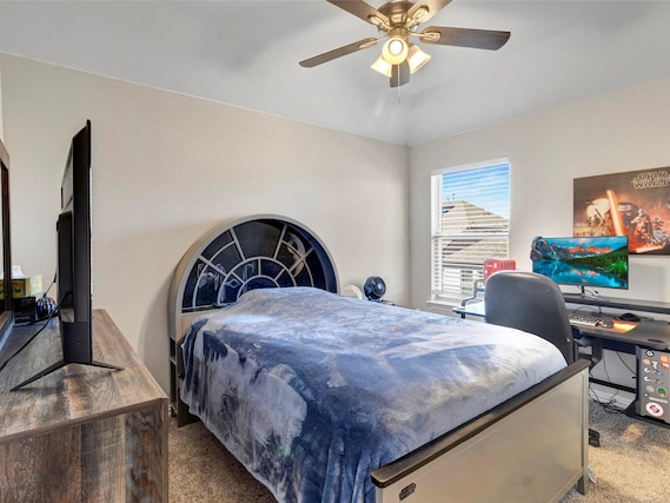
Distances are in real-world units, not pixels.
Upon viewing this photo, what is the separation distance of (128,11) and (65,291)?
1915 mm

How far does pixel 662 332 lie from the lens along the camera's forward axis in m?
2.41

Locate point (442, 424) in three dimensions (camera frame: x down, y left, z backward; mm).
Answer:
(610, -376, -1321)

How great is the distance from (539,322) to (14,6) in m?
3.66

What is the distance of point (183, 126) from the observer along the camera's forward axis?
2905 millimetres

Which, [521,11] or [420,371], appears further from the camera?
[521,11]

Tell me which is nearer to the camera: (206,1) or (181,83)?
(206,1)

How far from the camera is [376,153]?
4.27m

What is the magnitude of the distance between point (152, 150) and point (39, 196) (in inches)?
31.1

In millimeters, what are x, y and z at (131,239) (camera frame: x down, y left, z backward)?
(-85, 1491, -2674)

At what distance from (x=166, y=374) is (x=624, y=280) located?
3454 millimetres

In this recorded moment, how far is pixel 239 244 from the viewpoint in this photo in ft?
10.4

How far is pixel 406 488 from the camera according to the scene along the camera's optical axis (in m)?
1.14

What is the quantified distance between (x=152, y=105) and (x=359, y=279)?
2.57 metres

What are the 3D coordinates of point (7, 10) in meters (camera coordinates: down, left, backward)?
(-1.36, 1.85, -2.05)

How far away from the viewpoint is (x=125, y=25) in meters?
2.33

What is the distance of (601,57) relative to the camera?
280 centimetres

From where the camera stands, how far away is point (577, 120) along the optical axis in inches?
126

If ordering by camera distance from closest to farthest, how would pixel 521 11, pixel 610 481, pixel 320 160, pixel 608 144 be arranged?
pixel 610 481, pixel 521 11, pixel 608 144, pixel 320 160

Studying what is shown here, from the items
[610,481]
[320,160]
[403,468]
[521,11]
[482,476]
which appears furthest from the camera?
[320,160]

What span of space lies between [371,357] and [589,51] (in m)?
2.80

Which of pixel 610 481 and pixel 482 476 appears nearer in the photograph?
pixel 482 476

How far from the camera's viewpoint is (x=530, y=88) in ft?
10.6
